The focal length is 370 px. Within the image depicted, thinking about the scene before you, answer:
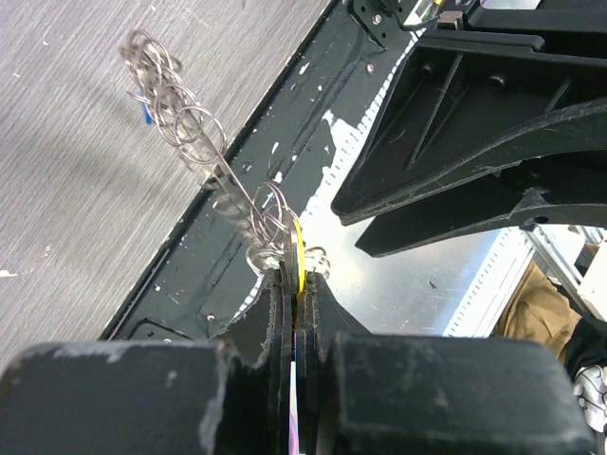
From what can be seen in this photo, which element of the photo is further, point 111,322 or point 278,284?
point 111,322

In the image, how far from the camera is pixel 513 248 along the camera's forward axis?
0.684 metres

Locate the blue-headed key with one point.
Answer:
[146,116]

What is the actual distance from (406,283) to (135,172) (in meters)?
0.402

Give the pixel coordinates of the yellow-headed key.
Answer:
(300, 253)

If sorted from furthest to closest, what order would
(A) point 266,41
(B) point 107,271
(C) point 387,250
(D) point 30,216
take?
(A) point 266,41, (B) point 107,271, (D) point 30,216, (C) point 387,250

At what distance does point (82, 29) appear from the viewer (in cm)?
31.2

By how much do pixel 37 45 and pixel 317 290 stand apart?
0.334 meters

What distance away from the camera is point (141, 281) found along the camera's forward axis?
377 mm

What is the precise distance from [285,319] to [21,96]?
1.093 feet

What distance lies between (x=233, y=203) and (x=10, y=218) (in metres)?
0.197

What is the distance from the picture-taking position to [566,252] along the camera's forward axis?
76.9 centimetres

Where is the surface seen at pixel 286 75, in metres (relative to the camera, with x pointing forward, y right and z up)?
(0.409, -0.019, 0.170)

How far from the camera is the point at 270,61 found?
0.395 metres

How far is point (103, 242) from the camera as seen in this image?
352 millimetres

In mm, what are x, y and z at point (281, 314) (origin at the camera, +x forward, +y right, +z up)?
(96, -6, -22)

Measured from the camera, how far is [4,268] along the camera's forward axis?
12.53 inches

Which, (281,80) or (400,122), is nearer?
(400,122)

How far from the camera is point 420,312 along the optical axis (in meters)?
0.593
